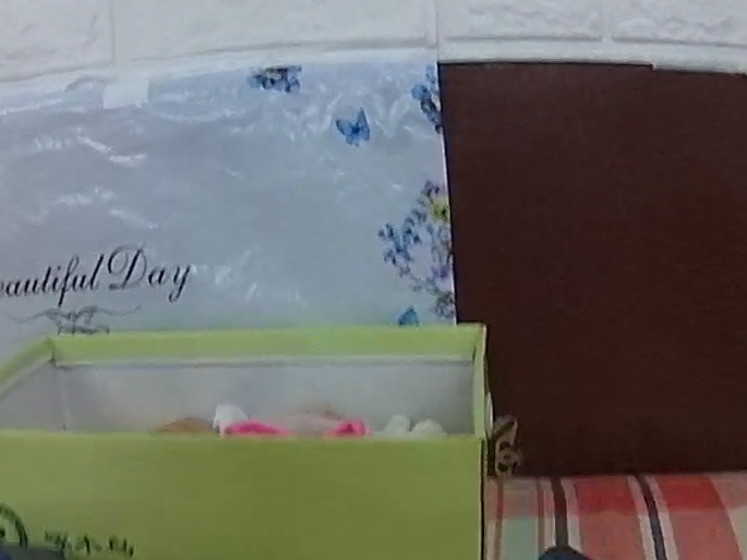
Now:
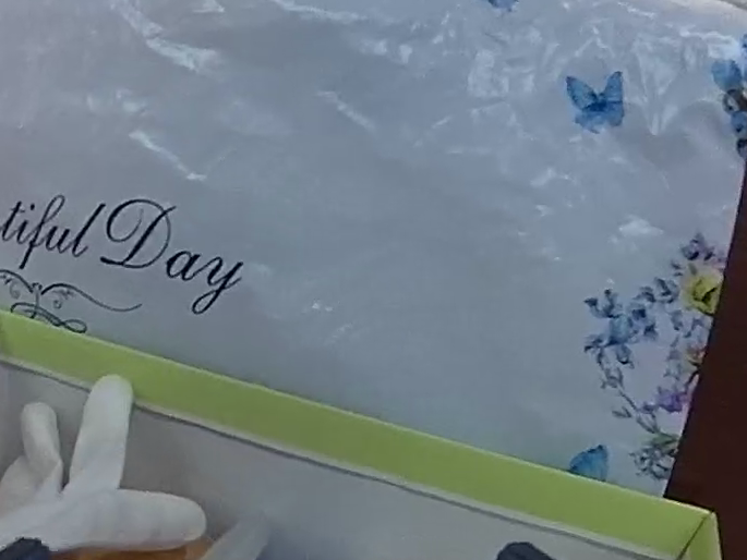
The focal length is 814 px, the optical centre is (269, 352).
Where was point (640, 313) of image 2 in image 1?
[408, 231]
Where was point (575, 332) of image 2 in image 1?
[376, 252]
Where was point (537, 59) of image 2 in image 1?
[318, 114]
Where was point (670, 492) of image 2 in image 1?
[458, 320]
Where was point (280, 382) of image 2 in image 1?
[228, 326]
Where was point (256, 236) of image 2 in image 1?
[194, 251]
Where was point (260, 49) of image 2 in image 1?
[171, 148]
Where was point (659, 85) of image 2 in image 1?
[385, 109]
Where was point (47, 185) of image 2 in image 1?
[64, 253]
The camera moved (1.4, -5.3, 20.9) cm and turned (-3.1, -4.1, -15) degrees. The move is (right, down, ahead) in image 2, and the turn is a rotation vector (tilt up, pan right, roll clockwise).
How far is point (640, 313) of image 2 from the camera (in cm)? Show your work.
Same point in image 1: (408, 231)
Lens distortion: too large to triangulate
Estimated depth ≈ 23.1 cm
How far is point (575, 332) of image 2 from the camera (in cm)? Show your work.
Same point in image 1: (376, 252)
Lens distortion: too large to triangulate
Estimated depth ≈ 23.9 cm
